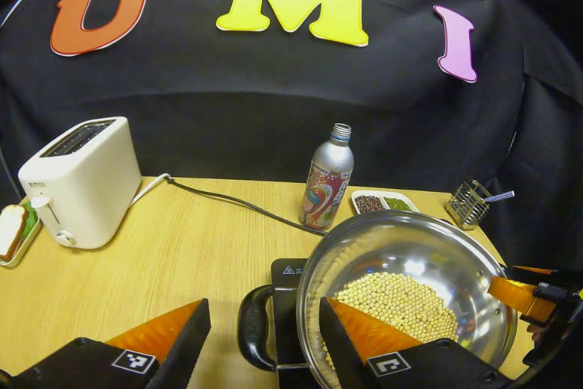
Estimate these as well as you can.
**Question:** If the wrist turned the camera away from the white toaster, would it be turning left or right?
A: left B: right
**Answer:** B

**Question:** After the wrist spins the camera 360 degrees about its viewing axis, where does the white toaster appear, left or right?
A: left B: right
**Answer:** A

**Question:** When the steel pot located at 417,245 is dragged toward the photo's centre, which side of it leads, left or right?
A: right B: left
**Answer:** B

